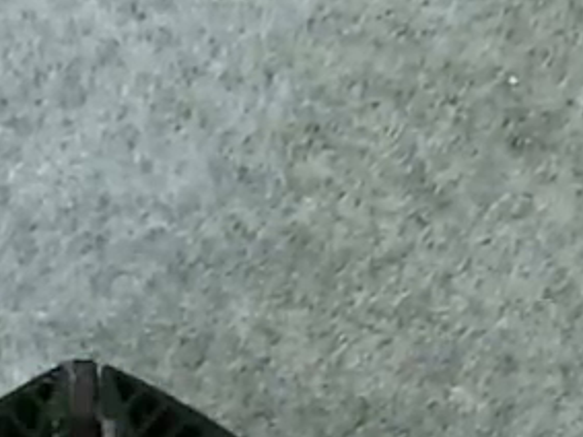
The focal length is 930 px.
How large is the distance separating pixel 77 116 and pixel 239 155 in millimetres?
24

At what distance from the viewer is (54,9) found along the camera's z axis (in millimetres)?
121

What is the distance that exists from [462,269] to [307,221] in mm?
25

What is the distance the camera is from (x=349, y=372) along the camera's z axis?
0.467ft

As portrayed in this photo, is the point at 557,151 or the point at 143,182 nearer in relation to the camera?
the point at 143,182

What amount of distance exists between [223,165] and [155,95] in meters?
0.014

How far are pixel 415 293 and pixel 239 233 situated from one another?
2.9cm

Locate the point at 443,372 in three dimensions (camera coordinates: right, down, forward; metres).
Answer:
(0.023, 0.023, 0.147)

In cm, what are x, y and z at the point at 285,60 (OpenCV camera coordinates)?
(-0.1, -2.2, 13.2)

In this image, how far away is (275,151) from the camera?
13.4cm

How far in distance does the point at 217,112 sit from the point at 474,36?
1.54 inches

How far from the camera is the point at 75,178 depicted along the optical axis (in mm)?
125

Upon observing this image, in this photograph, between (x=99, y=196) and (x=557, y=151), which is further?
(x=557, y=151)

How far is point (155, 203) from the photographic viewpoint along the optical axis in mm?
129

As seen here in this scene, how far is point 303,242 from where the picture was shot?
0.137m

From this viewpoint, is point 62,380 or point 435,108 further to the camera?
point 435,108

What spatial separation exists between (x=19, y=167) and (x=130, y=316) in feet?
0.086

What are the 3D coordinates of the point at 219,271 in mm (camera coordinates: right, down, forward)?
(-10, 7, 134)

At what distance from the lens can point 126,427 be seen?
11.1 cm

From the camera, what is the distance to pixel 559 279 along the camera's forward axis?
0.497 feet

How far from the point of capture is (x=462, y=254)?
0.146m
